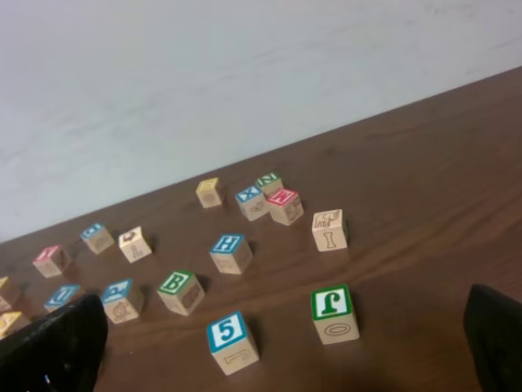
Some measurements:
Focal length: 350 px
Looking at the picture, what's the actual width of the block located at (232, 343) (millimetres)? 32
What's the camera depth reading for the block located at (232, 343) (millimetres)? 266
